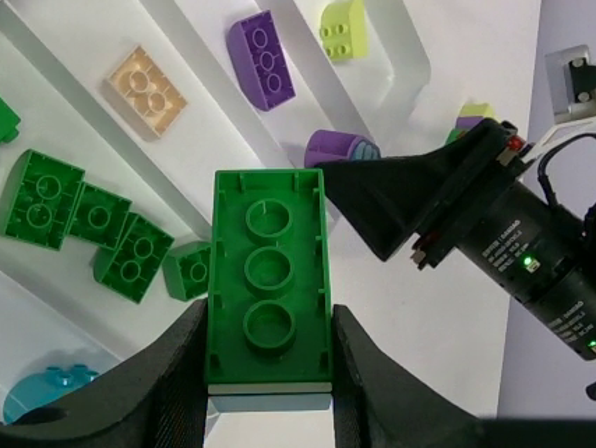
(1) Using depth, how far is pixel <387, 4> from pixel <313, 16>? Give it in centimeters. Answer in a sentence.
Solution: The distance from pixel <387, 4> to pixel <313, 16> is 7.6 cm.
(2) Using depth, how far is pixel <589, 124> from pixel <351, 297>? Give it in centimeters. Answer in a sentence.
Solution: The distance from pixel <589, 124> to pixel <351, 297> is 28.5 cm.
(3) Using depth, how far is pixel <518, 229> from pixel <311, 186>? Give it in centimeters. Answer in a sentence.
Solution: The distance from pixel <518, 229> to pixel <311, 186> is 19.7 cm.
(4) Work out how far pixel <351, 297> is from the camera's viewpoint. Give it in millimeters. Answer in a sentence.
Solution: Pixel <351, 297> lies at roughly 532 mm from the camera.
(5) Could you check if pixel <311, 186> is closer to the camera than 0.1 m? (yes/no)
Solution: No.
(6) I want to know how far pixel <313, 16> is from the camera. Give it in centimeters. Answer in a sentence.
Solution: The z-distance from the camera to pixel <313, 16> is 45.7 cm.
